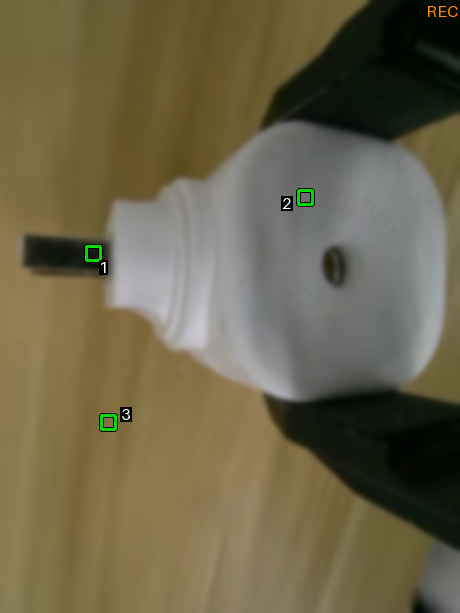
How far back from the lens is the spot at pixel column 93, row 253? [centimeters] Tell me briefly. About 8 cm from the camera.
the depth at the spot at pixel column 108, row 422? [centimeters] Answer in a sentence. The spot at pixel column 108, row 422 sits about 14 cm away.
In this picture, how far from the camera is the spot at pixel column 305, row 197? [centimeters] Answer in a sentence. Its depth is about 7 cm.
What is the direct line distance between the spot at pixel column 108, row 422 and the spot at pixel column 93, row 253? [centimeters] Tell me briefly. 8 cm or so.
